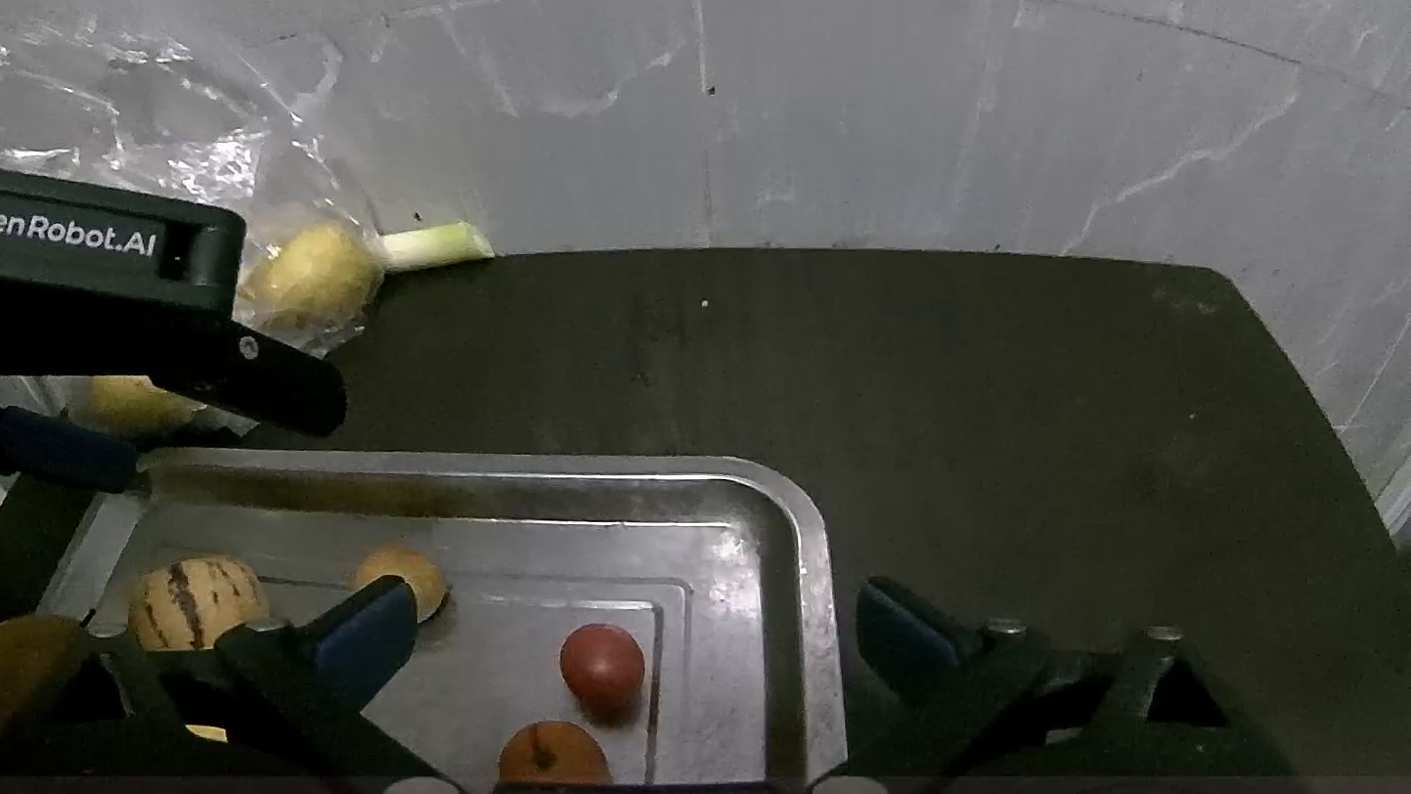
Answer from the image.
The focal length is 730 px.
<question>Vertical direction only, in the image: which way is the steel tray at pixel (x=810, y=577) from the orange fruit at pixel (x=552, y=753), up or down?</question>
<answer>Up.</answer>
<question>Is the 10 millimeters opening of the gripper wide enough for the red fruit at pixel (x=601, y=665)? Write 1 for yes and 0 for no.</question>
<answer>0</answer>
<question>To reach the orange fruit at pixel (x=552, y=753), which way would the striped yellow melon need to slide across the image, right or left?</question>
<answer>Right.</answer>
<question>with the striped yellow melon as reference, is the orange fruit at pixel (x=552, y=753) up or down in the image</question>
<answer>Down.</answer>
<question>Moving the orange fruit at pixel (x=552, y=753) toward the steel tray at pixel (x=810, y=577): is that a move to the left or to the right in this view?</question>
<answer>Right.</answer>
